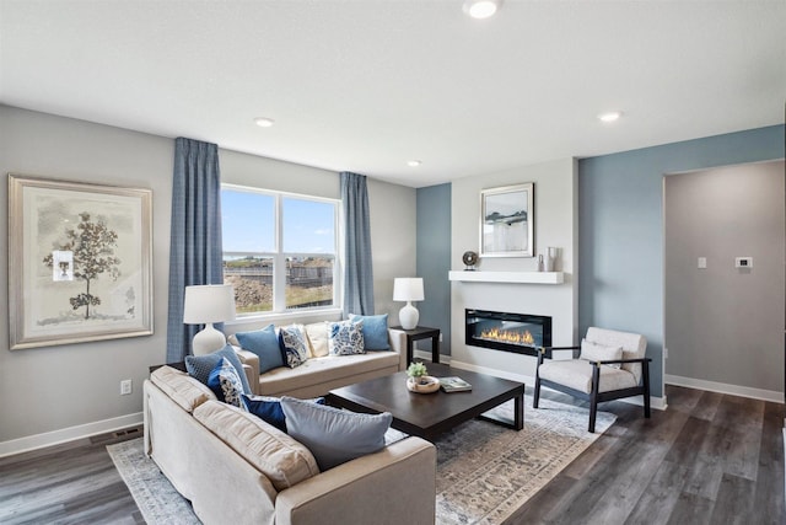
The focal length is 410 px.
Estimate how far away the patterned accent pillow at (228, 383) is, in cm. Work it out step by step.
Edge pixels: (212, 369), (243, 407)
Actual size ≈ 28.3 cm
Size in pixels = sqrt((243 - 212)^2 + (407 - 369)^2) = 49 px
Distance from the camera = focal length * actual size / size in pixels = 410 * 28.3 / 49 = 236.8 cm
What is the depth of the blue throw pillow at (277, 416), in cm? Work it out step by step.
Edge pixels: (240, 401), (325, 404)
Actual size ≈ 39.7 cm
Size in pixels = sqrt((325 - 240)^2 + (404 - 401)^2) = 85 px
Distance from the camera = focal length * actual size / size in pixels = 410 * 39.7 / 85 = 191.5 cm
